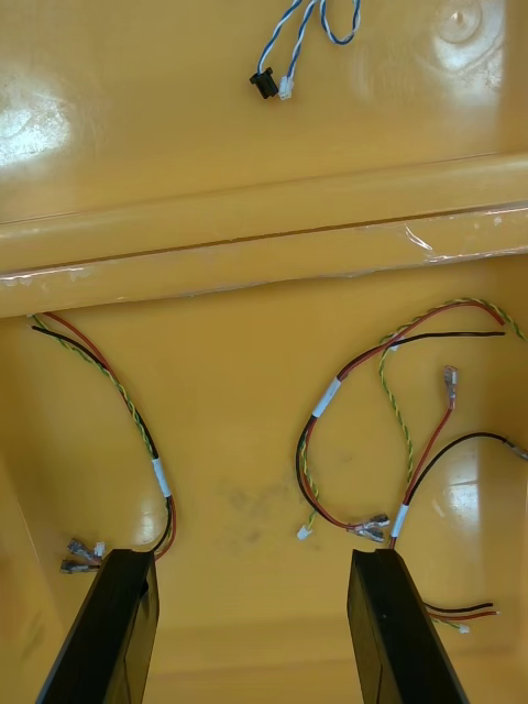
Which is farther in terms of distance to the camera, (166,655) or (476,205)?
(166,655)

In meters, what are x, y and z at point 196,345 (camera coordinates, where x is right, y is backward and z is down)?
(-0.030, -0.227, -0.003)

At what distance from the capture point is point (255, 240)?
5.84 inches

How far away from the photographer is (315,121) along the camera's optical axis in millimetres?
194

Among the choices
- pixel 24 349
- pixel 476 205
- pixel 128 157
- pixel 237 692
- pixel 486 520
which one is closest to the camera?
pixel 476 205

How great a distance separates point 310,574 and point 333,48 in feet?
0.934

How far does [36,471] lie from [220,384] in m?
0.122

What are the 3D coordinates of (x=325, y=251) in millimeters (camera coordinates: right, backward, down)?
(24, -149, -34)

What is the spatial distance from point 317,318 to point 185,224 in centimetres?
9.7

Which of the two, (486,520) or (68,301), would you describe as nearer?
(68,301)

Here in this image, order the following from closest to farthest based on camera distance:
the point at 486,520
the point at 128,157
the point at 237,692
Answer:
the point at 128,157 < the point at 486,520 < the point at 237,692

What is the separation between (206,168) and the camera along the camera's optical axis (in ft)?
0.657

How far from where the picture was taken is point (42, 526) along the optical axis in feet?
0.863

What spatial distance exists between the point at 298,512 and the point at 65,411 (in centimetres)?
14.6

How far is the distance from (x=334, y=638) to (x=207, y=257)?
0.896ft

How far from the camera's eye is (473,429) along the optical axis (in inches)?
9.48

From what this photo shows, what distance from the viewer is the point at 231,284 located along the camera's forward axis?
0.504 feet

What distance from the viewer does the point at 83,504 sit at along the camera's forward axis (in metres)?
0.258

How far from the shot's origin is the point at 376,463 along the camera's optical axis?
248 millimetres

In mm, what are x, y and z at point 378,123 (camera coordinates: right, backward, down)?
(56, -194, -103)

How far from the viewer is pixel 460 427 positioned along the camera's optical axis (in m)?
0.240

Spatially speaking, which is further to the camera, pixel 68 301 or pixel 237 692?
pixel 237 692

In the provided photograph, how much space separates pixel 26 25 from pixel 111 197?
0.075 metres
